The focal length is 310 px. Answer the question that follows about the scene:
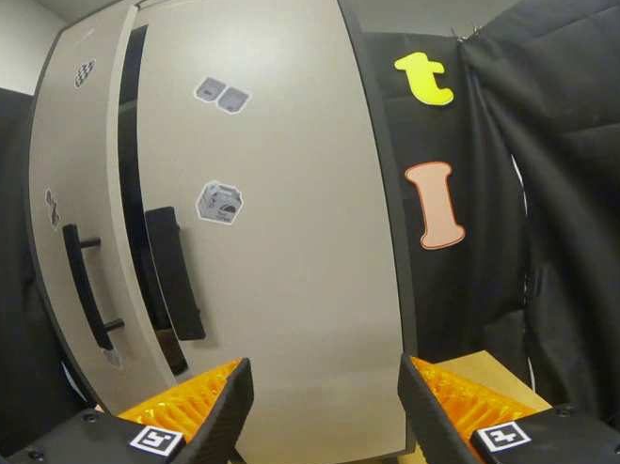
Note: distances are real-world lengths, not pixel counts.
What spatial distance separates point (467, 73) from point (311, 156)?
1.136m

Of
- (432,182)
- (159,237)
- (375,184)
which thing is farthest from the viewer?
(432,182)

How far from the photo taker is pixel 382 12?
0.951 meters

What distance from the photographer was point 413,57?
92.6cm

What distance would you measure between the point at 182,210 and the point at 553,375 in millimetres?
1084

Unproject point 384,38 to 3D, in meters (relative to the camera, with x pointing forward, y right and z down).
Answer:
(0.941, 0.290, -0.896)

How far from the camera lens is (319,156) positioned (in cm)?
25.7

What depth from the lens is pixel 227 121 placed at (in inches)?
9.76

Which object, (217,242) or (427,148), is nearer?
(217,242)

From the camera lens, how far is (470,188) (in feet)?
3.009

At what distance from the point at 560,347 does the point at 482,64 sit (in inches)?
46.88

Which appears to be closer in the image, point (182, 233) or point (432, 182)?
point (182, 233)

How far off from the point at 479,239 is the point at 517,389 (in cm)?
59.0

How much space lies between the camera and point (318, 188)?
0.258m

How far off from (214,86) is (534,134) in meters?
0.942

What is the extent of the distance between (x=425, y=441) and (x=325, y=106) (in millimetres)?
289

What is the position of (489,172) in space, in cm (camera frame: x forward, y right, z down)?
(90.8, 64.0, -24.6)

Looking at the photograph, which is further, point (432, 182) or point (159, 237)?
point (432, 182)

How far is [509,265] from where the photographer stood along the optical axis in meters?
0.867

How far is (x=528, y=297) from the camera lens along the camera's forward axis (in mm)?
819

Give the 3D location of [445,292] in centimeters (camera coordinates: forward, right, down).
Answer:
(90.7, 45.3, 23.1)

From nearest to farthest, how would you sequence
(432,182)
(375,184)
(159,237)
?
(159,237) → (375,184) → (432,182)

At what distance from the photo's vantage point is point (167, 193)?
9.42 inches
